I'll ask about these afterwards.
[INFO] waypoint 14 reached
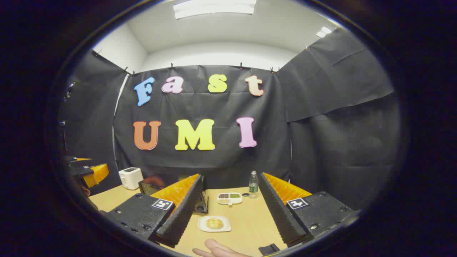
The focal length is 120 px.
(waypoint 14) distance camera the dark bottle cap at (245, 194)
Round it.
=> 27 inches
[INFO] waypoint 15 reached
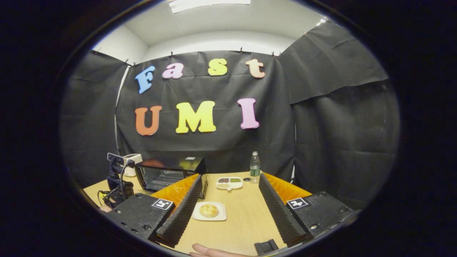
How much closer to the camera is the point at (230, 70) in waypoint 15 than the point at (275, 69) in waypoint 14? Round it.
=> 10 inches
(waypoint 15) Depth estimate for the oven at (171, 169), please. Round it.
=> 17 inches
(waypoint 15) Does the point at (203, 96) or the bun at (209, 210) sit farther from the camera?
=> the point at (203, 96)
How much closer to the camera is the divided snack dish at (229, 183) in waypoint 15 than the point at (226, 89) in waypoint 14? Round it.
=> 19 inches
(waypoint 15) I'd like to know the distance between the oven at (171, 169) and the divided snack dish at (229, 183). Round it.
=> 14 inches
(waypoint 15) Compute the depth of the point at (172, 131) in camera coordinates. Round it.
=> 36 inches
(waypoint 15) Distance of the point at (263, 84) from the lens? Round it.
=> 40 inches
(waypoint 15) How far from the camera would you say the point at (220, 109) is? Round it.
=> 39 inches
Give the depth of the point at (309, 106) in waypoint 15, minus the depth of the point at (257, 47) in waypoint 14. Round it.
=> -24 inches
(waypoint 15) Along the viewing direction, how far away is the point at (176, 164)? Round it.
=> 20 inches
